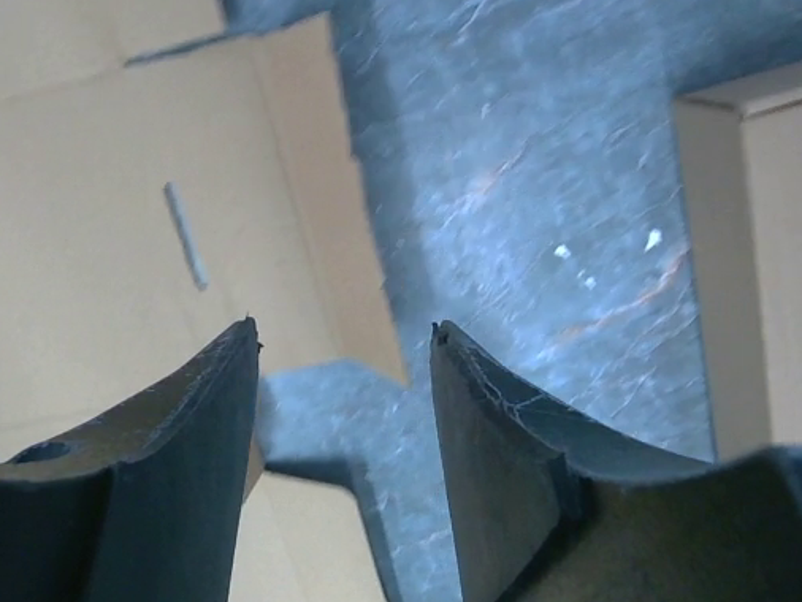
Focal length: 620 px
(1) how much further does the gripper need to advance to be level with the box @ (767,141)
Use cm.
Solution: approximately 11 cm
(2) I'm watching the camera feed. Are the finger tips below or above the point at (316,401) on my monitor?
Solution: above
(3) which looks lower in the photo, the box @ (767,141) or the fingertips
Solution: the fingertips
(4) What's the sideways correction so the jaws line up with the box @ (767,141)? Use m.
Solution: right by 0.17 m
